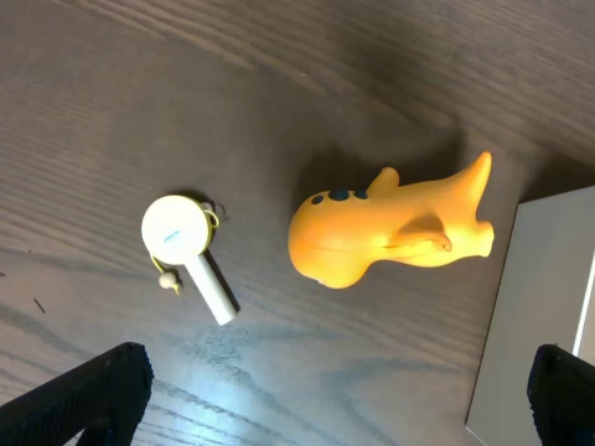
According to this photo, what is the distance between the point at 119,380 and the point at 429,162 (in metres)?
0.29

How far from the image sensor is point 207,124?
0.32 m

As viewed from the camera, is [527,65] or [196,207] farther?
[527,65]

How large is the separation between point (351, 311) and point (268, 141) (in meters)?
0.15

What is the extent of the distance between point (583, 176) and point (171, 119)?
346 millimetres

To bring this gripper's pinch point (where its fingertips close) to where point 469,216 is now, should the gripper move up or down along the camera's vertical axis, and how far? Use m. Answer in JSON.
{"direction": "up", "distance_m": 0.038}

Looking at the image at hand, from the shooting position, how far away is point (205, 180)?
1.044 ft

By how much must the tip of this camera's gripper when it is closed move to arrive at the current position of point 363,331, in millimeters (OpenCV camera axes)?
(44, 51, 215)

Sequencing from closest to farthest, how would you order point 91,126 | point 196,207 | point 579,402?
point 579,402
point 196,207
point 91,126

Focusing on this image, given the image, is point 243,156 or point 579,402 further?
point 243,156

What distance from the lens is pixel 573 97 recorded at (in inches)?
13.00

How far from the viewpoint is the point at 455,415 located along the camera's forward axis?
1.004 ft

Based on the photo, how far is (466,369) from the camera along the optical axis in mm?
309

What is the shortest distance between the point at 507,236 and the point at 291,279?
0.18m

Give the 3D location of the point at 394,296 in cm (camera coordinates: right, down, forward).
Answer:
(7.7, 5.8, 31.3)

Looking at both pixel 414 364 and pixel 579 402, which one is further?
pixel 414 364

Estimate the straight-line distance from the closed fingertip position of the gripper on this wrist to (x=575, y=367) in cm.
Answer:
5.2

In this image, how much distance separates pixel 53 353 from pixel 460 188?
0.31 meters

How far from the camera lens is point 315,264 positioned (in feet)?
0.86

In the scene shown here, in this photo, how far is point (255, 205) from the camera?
317 millimetres

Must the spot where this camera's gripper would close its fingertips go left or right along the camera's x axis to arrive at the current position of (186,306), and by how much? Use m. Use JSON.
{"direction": "left", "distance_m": 0.090}

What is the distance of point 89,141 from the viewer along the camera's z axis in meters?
0.32

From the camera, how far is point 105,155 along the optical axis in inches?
12.54

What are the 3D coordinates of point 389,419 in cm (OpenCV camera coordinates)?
(7.2, 15.2, 30.5)

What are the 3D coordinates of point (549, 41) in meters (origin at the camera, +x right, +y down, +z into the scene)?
(0.223, -0.161, 0.335)

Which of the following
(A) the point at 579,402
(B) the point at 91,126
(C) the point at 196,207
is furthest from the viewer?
(B) the point at 91,126

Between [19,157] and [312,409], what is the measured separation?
29.0 cm
